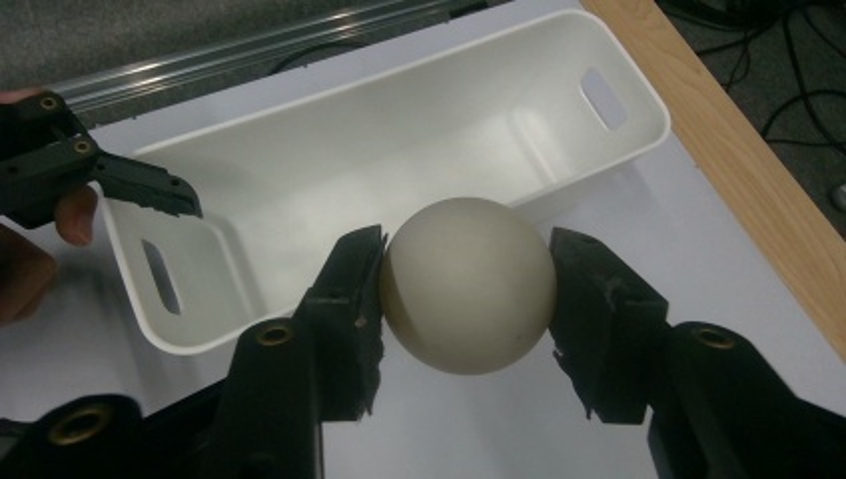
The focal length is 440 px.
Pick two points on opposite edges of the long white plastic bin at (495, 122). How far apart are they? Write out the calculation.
Actual size ≈ 27.5 cm
Edge pixels: (123, 269), (637, 68)
Size in pixels = sqrt((637 - 123)^2 + (269 - 68)^2) = 552 px
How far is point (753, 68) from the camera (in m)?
1.242
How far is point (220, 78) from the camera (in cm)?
111.7
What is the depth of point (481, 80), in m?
0.276
